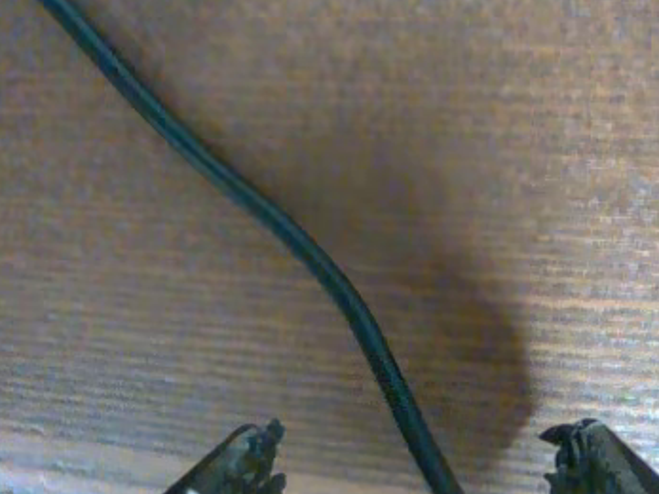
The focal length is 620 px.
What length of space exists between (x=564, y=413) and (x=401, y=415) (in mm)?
31

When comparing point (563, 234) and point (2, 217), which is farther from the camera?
point (2, 217)

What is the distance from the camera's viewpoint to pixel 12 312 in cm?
14.2

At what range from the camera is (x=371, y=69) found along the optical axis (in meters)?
0.12

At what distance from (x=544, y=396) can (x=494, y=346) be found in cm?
1.3

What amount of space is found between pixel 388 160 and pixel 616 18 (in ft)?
0.17

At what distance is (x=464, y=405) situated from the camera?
0.386 ft

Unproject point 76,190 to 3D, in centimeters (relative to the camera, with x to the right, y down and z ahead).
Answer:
(-5.4, -1.2, 13.9)

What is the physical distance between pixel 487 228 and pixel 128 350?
7.9 cm

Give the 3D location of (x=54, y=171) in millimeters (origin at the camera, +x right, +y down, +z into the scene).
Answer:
(-59, -16, 141)

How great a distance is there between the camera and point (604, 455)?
0.08 metres

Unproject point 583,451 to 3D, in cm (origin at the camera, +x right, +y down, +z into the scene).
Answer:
(3.9, 3.1, 8.9)

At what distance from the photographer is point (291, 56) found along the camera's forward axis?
12.9 cm

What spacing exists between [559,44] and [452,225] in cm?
4.1

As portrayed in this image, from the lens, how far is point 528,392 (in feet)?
0.38

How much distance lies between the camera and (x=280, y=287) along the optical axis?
12.7cm

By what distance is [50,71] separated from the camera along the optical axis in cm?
14.3

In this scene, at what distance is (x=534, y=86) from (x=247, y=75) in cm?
5.9

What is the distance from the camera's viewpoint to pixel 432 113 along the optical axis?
0.12 m

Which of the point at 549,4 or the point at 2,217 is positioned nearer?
the point at 549,4

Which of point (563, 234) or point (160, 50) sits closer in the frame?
point (563, 234)
